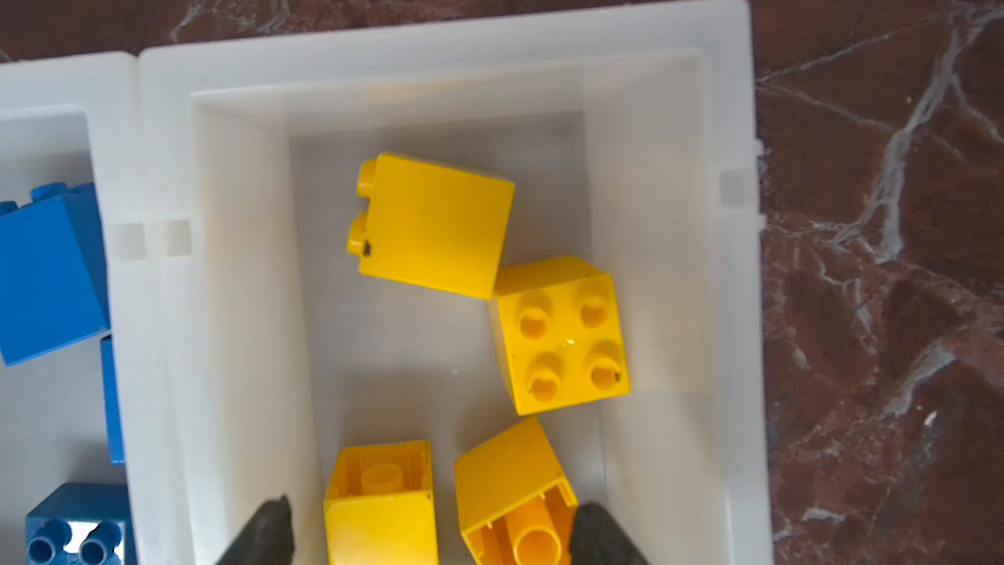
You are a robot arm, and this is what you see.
**Question:** If a text caption were centered exactly between the small yellow lego at (430, 232) and the blue lego at (35, 256), on which side of the caption would the blue lego at (35, 256) be: left or right?
[A] left [B] right
**Answer:** [A] left

**Question:** After a left-right mirror of this image, would the blue lego at (35, 256) sit in the right or left half?
[A] right [B] left
**Answer:** [A] right

